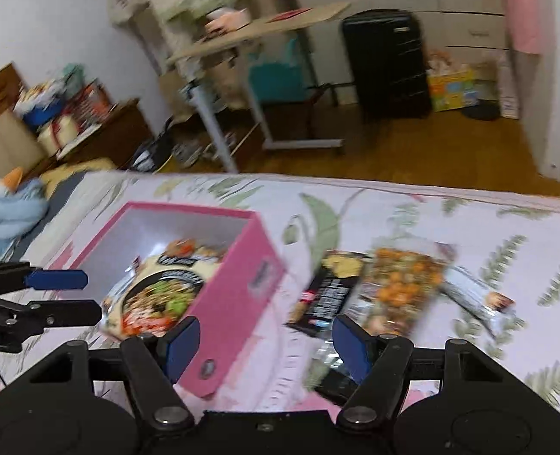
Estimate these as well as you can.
(1) Could you estimate how far point (x=61, y=77) is from the camera? Report lengths in cm.
Solution: 116.0 cm
(2) Please tell me whether point (x=333, y=386) or point (x=186, y=241) is farther from the camera.
Solution: point (x=186, y=241)
(3) does point (x=473, y=308) sit further than 20 cm away from the lens
Answer yes or no.
Solution: yes
(4) Is the separation between point (x=67, y=176) and the camera under 44 cm? Answer yes or no.
Solution: no
(5) Identify whichever of point (x=91, y=214) and point (x=323, y=439) lies farther from the camera.
Solution: point (x=91, y=214)
